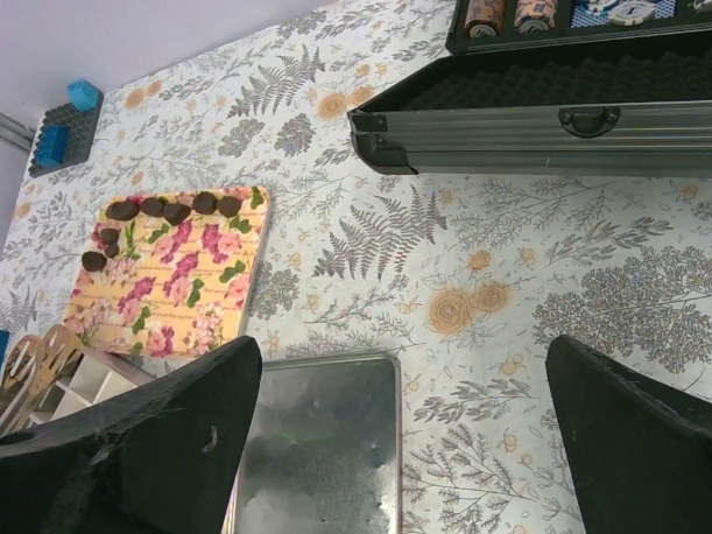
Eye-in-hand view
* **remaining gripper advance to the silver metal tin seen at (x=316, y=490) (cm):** 7
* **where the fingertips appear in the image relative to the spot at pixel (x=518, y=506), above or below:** above
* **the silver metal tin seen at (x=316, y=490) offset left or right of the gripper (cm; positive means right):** -8
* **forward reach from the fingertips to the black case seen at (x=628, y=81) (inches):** 12
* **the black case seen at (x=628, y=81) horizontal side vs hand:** right
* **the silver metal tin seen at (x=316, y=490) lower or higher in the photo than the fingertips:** lower
